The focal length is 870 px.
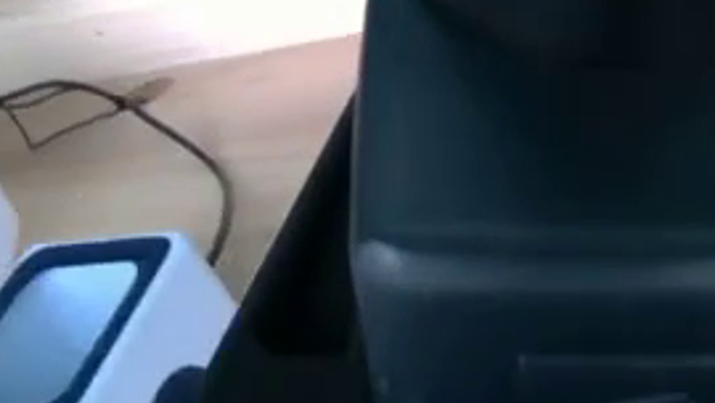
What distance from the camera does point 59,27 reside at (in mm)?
770

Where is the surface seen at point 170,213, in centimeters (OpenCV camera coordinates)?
(-10.7, 0.6, 53.8)

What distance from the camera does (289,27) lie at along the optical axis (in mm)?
666

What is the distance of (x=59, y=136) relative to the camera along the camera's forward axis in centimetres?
72.3

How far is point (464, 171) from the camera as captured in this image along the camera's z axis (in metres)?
0.06

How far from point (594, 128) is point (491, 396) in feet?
0.07

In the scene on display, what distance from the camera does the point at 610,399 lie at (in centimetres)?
6.1

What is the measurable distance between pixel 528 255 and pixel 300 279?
0.04 m

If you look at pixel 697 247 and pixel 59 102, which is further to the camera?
pixel 59 102

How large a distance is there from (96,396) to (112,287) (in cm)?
5.3

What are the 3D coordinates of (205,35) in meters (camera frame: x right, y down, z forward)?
(-0.118, -0.132, 0.710)

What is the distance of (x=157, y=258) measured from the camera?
36.2 centimetres

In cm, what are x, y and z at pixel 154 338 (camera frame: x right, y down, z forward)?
(-7.3, 5.1, 34.6)

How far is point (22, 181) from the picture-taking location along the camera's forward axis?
26.70 inches

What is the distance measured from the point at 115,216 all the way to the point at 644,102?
538mm

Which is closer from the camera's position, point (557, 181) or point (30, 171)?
point (557, 181)

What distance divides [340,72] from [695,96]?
0.55m

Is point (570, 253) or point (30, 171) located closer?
point (570, 253)

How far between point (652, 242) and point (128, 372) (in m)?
0.30

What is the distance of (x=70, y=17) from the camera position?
75.7 centimetres

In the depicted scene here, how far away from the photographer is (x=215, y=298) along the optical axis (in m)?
0.38
